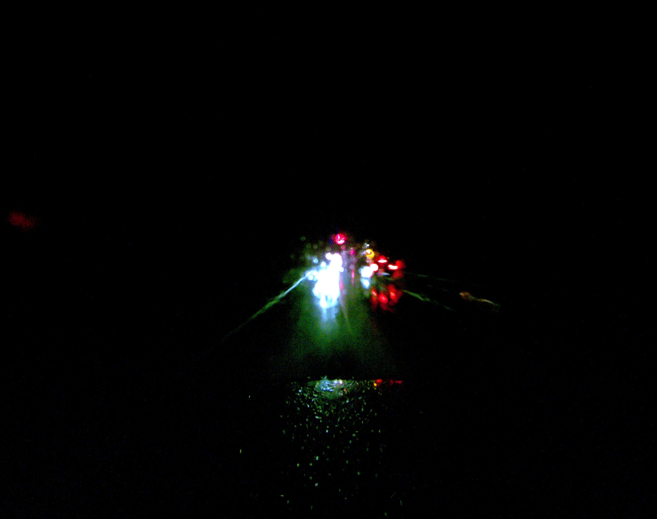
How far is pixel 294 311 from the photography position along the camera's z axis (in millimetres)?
7329

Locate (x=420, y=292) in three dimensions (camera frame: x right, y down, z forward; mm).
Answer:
(4092, 1382, 10376)

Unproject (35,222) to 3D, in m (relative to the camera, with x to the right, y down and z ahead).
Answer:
(-5.83, -0.77, 4.56)

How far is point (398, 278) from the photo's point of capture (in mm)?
14315

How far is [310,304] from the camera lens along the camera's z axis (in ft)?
27.2

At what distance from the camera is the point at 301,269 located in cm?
3135

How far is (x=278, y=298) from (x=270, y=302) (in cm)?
83

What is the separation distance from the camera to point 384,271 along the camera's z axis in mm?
14437

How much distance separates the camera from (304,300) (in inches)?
367

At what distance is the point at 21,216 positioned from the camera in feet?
14.8

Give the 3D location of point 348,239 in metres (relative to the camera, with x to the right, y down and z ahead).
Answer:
(5.64, -6.80, 69.64)

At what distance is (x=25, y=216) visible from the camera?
427cm

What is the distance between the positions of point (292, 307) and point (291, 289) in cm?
444

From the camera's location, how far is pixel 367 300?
884 cm
